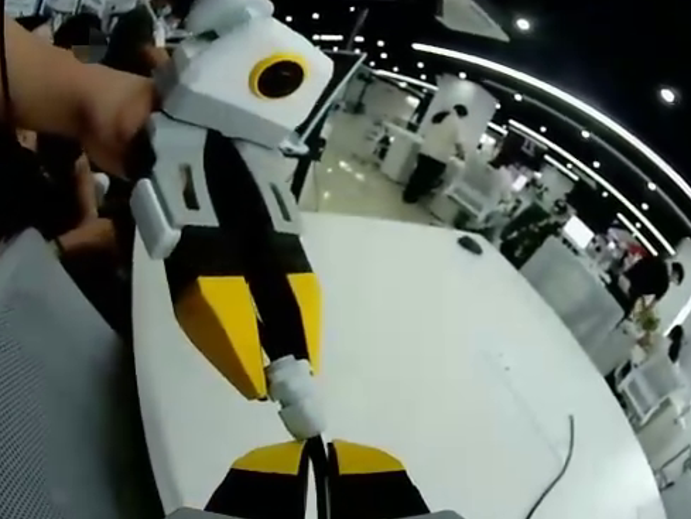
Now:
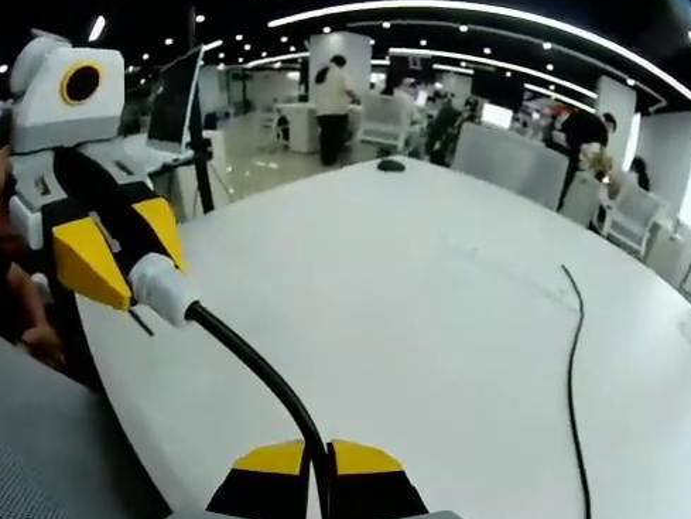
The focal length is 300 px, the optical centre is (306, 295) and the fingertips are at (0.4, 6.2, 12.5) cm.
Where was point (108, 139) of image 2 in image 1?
[270, 147]
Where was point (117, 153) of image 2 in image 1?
[276, 173]
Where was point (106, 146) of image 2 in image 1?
[266, 156]
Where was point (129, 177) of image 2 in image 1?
[285, 223]
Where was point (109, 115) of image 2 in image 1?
[287, 126]
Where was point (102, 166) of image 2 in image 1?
[259, 189]
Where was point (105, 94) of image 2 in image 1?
[296, 103]
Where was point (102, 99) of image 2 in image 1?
[290, 107]
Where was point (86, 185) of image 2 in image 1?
[239, 213]
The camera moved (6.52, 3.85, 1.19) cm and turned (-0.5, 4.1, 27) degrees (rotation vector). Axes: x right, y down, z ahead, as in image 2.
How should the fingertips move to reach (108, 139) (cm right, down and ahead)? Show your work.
In image 1: (270, 147)
Lens distortion: too large to triangulate
Depth by eye: about 15.7 cm
Right of the camera: about -14.2 cm
Down from the camera: about -11.2 cm
Offset = (right, down, depth) - fingertips = (-14.2, -11.2, 15.7) - (0.4, 6.2, 12.5) = (-14.6, -17.4, 3.2) cm
Is that point where the fingertips would close? no
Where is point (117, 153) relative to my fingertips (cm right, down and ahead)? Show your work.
In image 1: (276, 173)
Lens distortion: too large to triangulate
Depth by eye: about 15.2 cm
Right of the camera: about -12.4 cm
Down from the camera: about -9.4 cm
Offset = (right, down, depth) - fingertips = (-12.4, -9.4, 15.2) - (0.4, 6.2, 12.5) = (-12.8, -15.6, 2.7) cm
Is that point where the fingertips would close? no
